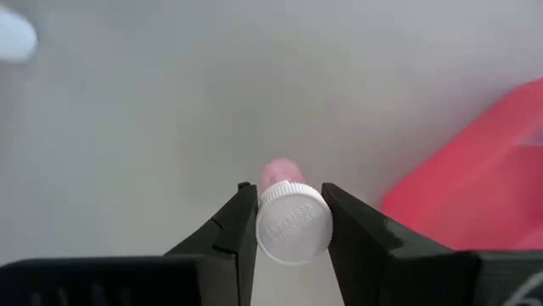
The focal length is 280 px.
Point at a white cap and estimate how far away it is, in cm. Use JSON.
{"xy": [294, 213], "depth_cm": 9.1}
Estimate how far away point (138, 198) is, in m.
0.216
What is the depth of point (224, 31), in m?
0.215
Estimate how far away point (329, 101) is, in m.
0.222
